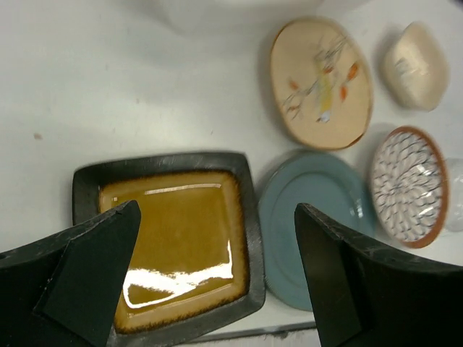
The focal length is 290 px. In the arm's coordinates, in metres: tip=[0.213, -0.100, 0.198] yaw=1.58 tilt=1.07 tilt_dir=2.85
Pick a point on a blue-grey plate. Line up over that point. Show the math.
Blue-grey plate: pixel (319, 180)
Where the gripper would land: (145, 207)
Error right in the image ≈ 0.246 m
Error up in the image ≈ 0.039 m
Image right, in the arm's axes = (cos(yaw), sin(yaw)) = (cos(1.58), sin(1.58)) = (-0.009, 1.000)
Image up, in the arm's axes = (-sin(yaw), cos(yaw)) = (-1.000, -0.009)
Move = error right * image right + error up * image up = 0.246 * (-0.009, 1.000) + 0.039 * (-1.000, -0.009) = (-0.041, 0.246) m
Target = tip + move = (0.213, -0.100) + (-0.041, 0.246) = (0.172, 0.146) m
Distance to move = sqrt((-0.041)^2 + 0.246^2) = 0.249 m
Already lined up (within 0.02 m)? 0.249 >= 0.02, so no
